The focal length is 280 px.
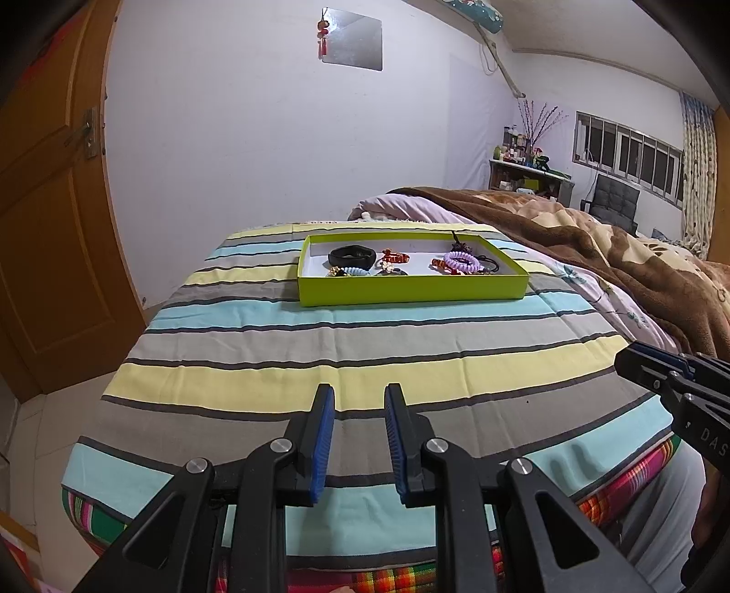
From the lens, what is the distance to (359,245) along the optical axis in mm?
415

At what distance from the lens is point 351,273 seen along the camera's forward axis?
1.146 feet

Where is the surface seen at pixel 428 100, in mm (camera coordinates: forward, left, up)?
(1428, -450, 1476)

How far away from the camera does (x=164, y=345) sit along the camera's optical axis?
0.777 ft

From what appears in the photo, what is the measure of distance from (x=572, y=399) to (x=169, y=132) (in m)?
1.479

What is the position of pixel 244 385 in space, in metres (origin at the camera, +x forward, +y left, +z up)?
(0.204, 0.093, -0.053)

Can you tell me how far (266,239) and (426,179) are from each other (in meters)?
1.656

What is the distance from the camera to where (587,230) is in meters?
0.703

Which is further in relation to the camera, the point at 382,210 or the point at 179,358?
the point at 382,210

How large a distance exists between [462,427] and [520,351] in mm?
116

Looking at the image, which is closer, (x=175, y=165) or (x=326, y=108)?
(x=175, y=165)

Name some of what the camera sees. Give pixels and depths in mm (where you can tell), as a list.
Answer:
- lime-green tray (412,289): 296 mm
- striped spread (346,345): 248 mm
- light blue coil (356,271)
- purple coil bracelet (460,262)
- chair (610,207)

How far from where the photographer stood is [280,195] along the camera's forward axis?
4.208 ft

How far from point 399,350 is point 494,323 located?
117 millimetres

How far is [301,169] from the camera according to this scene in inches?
50.14

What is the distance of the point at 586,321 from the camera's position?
0.913ft

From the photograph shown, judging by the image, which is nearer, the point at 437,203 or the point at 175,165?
the point at 437,203

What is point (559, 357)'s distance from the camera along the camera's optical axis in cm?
23.1
